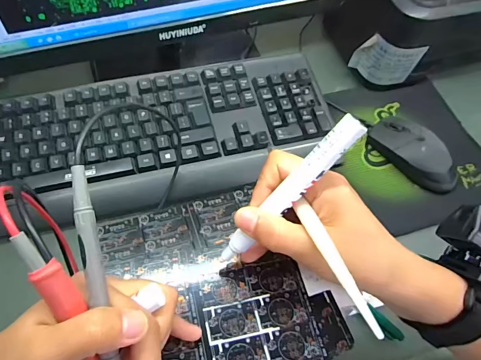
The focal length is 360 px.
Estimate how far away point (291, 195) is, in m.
0.23
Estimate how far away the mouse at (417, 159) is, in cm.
43.0
